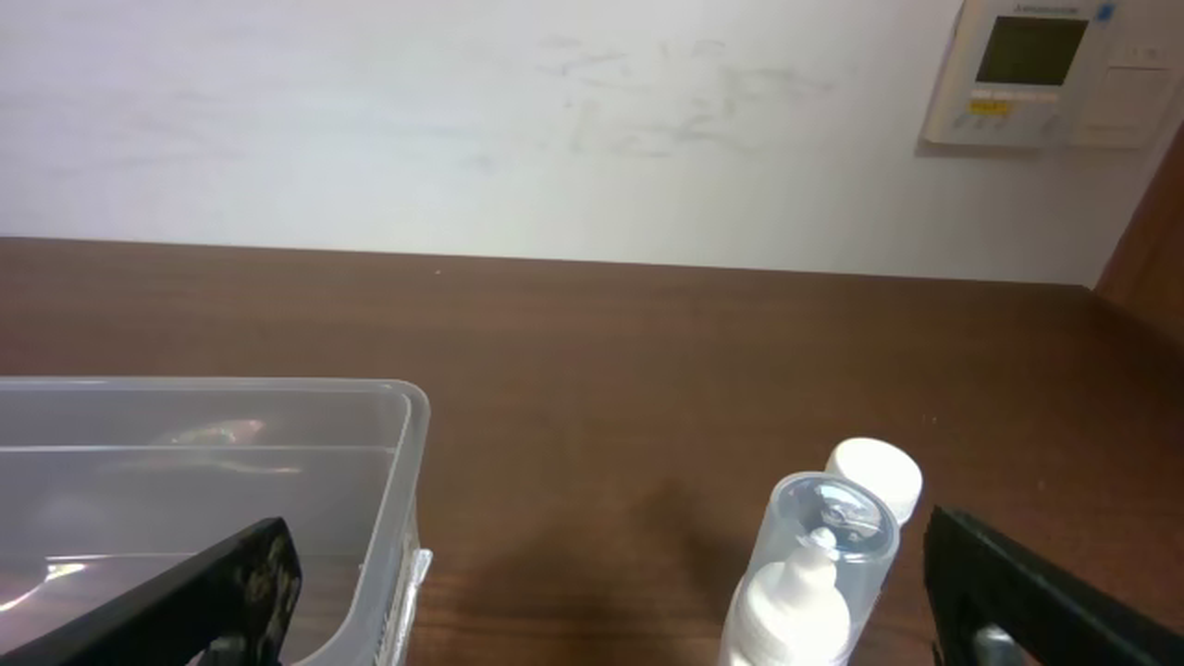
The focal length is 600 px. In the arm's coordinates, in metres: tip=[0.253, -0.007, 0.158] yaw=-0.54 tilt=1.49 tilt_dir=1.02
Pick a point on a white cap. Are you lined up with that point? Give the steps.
White cap: pixel (879, 470)
Spot straight below the gripper: below the picture
Error right in the picture: about 0.103 m
Error up in the picture: about 0.089 m
Picture right, in the arm's axes = (cos(yaw), sin(yaw)) = (cos(-0.54), sin(-0.54)) = (0.858, -0.514)
Picture up, in the arm's axes = (-sin(yaw), cos(yaw)) = (0.514, 0.858)
Move = error right * picture right + error up * picture up = 0.103 * (0.858, -0.514) + 0.089 * (0.514, 0.858) = (0.134, 0.023) m
New position = tip + move = (0.253, -0.007) + (0.134, 0.023) = (0.387, 0.016) m
Distance to move = sqrt(0.134^2 + 0.023^2) = 0.136 m
Lined up (within 0.02 m)? 0.136 >= 0.02, so no
